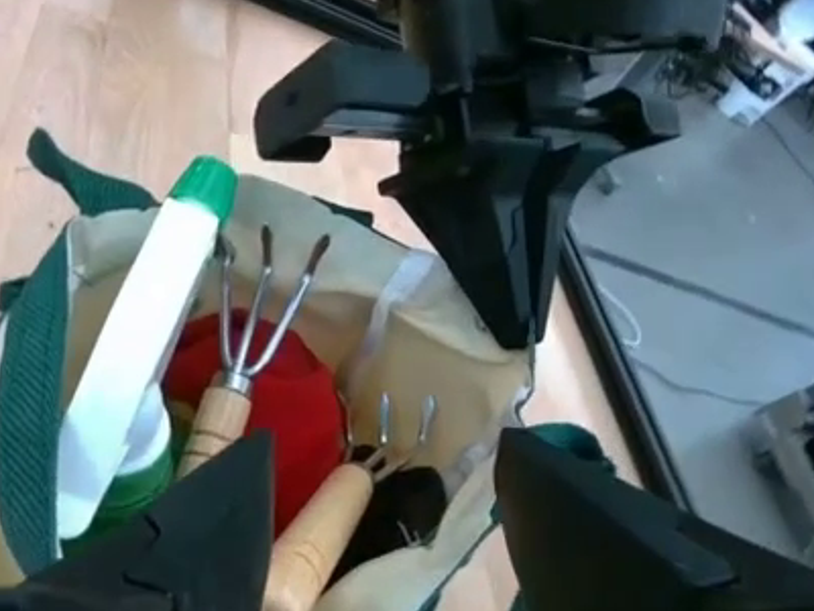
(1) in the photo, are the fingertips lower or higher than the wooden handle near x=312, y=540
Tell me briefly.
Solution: In the photo, the fingertips appear higher than the wooden handle near x=312, y=540.
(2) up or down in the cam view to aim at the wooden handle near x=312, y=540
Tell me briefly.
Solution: Move down in the image.
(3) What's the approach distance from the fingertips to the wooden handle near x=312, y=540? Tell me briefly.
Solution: Approximately 0.07 meters.
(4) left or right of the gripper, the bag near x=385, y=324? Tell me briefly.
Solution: right
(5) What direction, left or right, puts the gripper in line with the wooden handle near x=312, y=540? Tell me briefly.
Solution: Left, no doubt.
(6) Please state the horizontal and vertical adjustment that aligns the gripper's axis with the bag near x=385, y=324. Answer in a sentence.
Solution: It's 0.02 meters to the right and 0.03 meters down in the gripper's frame.
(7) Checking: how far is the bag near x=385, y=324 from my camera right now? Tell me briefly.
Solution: Estimated at 0.26 meters.
